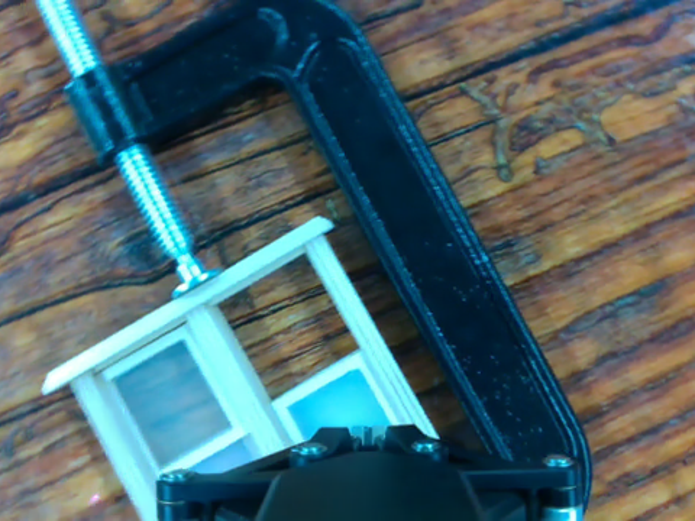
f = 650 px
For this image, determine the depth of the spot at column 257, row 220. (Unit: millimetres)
It's roughly 324 mm from the lens.
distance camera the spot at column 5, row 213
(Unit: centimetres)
The spot at column 5, row 213 sits about 33.1 cm away.
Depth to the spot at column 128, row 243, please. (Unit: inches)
It's roughly 12.9 in from the lens.
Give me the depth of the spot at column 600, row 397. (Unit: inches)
It's about 12.3 in away.
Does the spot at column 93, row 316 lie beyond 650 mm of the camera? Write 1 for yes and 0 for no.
0
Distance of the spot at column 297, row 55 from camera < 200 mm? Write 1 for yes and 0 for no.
0
